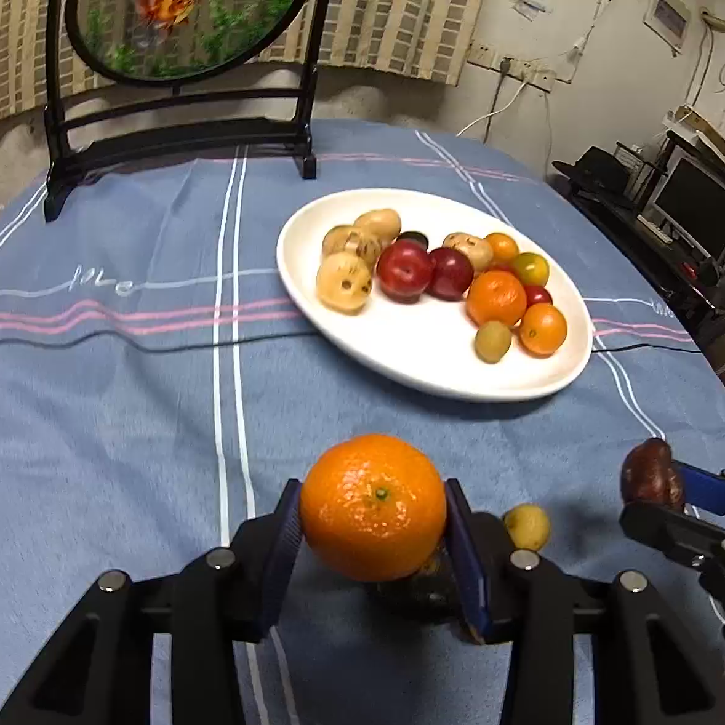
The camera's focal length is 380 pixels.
(1) If pixel size alone were used to judge real size, would that method overestimate or underestimate the dark fruit at (451, 268) relative to the large orange at (372, 501)?
a) overestimate
b) underestimate
Solution: b)
(2) If the robot turned its wrist camera as little as possible so that the black framed stand at (253, 134) ended up dead centre, would it turn left or right?
a) left
b) right
Solution: a)
(3) To move the black framed stand at (253, 134) away from the middle of the image, do I slide it left or right?
a) left
b) right
Solution: a)
